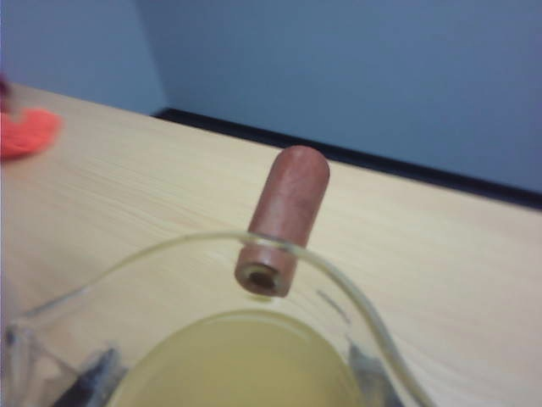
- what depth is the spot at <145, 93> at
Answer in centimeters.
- 240.0 cm
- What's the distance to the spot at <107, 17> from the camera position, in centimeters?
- 203.7 cm
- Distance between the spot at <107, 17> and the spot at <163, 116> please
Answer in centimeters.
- 65.7 cm
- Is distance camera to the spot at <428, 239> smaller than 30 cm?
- no
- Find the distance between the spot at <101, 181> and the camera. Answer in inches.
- 21.7 in
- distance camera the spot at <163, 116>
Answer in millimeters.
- 2529 mm
